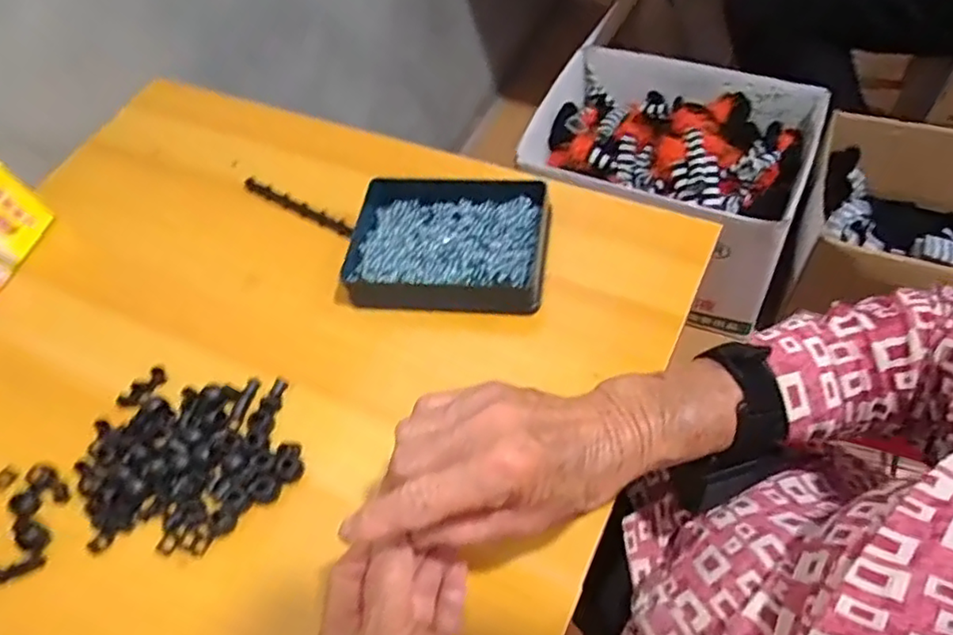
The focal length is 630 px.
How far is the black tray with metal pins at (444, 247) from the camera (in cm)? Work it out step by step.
Opposite edges: (349, 240), (547, 248)
Real span ≈ 15.5 cm
Span in the image = √((547 − 349)² + (248 − 240)²) = 198 px
Distance from the camera = focal length × real span ÷ span in the image = 630 × 15.5 ÷ 198 = 49.3 cm
